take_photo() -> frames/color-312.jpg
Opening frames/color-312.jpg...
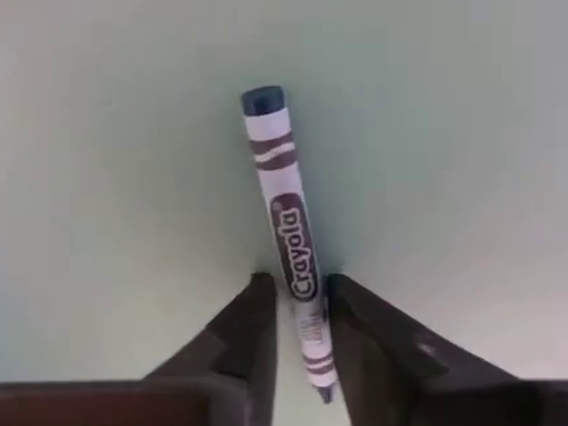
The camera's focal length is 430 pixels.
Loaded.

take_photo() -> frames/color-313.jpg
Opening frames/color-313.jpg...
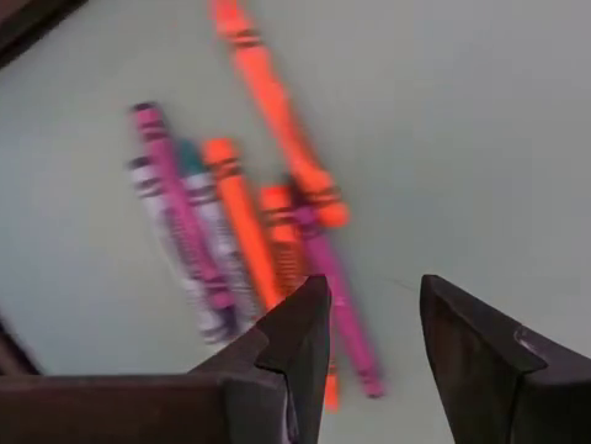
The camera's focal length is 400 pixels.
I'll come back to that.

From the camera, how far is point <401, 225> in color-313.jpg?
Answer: Looks like 13.6 centimetres.
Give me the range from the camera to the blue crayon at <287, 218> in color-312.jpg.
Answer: Close to 8.9 centimetres.
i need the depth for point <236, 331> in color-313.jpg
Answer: Around 14.0 centimetres.
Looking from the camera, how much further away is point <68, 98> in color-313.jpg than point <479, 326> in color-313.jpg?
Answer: Point <68, 98> in color-313.jpg sits 7.2 centimetres further back.
